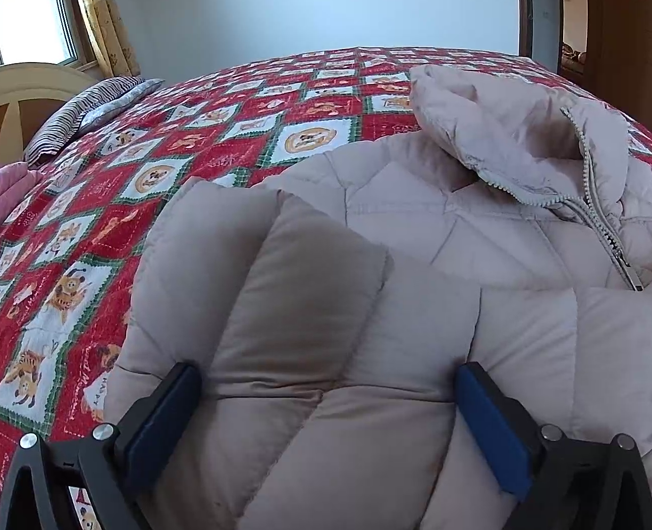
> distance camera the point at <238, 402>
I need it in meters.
~0.094 m
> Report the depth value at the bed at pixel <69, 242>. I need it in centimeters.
~25.3 cm
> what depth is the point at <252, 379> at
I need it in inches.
~3.8 in
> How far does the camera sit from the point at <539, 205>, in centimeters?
~14.2 cm
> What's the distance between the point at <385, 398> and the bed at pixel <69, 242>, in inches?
~13.6 in
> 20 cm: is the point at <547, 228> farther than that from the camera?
no
